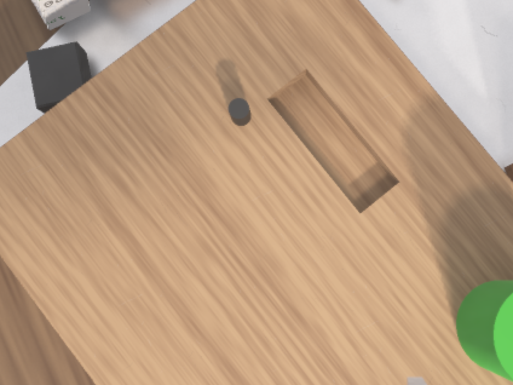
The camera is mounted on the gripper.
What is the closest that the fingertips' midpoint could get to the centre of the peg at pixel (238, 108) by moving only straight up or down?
9.7 cm
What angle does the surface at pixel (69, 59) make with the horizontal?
0°
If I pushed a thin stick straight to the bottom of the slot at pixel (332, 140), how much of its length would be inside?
1.0 cm
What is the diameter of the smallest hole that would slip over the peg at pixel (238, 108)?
0.9 cm
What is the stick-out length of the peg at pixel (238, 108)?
1.4 cm
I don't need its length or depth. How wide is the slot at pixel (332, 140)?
2.2 cm
